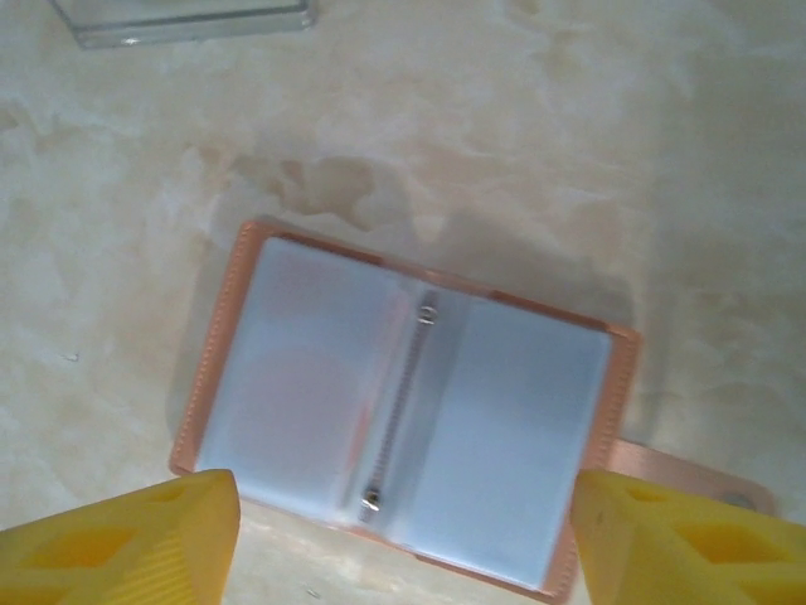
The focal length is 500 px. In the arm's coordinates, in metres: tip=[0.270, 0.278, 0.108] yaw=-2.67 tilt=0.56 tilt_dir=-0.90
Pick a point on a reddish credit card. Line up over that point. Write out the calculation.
Reddish credit card: at (296, 391)
Going straight down, the gripper lands at: (434, 427)
Offset right in the image ~ -0.050 m
Offset up in the image ~ 0.013 m
Image right, in the arm's axes = (cos(yaw), sin(yaw)) = (cos(-2.67), sin(-2.67)) = (-0.891, -0.454)
Image up, in the arm's axes = (-sin(yaw), cos(yaw)) = (0.454, -0.891)
Move = offset right * image right + offset up * image up = -0.050 * (-0.891, -0.454) + 0.013 * (0.454, -0.891) = (0.050, 0.011) m
New position = tip + move = (0.270, 0.278) + (0.050, 0.011) = (0.320, 0.289) m
Distance to move = sqrt(0.050**2 + 0.011**2) = 0.051 m
Lined up before moving (within 0.02 m)? 0.051 >= 0.02, so no
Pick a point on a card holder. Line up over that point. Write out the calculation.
Card holder: at (403, 402)
Going straight down, the gripper lands at: (434, 427)
Offset right in the image ~ -0.011 m
Offset up in the image ~ 0.009 m
Image right, in the arm's axes = (cos(yaw), sin(yaw)) = (cos(-2.67), sin(-2.67)) = (-0.891, -0.454)
Image up, in the arm's axes = (-sin(yaw), cos(yaw)) = (0.454, -0.891)
Move = offset right * image right + offset up * image up = -0.011 * (-0.891, -0.454) + 0.009 * (0.454, -0.891) = (0.014, -0.003) m
New position = tip + move = (0.270, 0.278) + (0.014, -0.003) = (0.284, 0.275) m
Distance to move = sqrt(0.014**2 + (-0.003)**2) = 0.014 m
Lined up before moving (within 0.02 m)? 0.014 < 0.02, so yes
